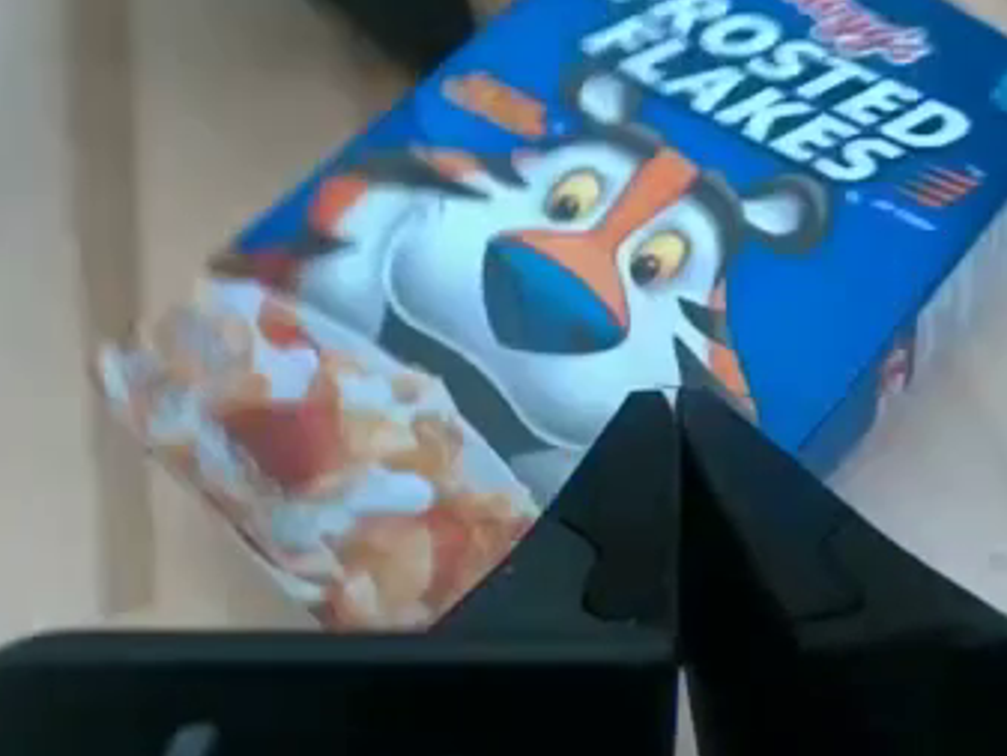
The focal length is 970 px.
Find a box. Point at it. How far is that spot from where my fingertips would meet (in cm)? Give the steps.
Where the fingertips would meet: at (666, 435), depth ≈ 10.9 cm
Box: at (709, 189), depth ≈ 13.7 cm
Ahead = object depth - fingertip depth = 13.7 - 10.9 = 2.8 cm
Right of the fingertips ≈ 0.9 cm
Down from the fingertips ≈ -3.0 cm
Straight-line distance = √(ahead² + right² + down²) = √(2.8² + 0.9² + (-3.0)²) = 4.2 cm
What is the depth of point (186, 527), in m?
0.15
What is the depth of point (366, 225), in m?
0.14
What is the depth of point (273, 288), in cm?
13.7
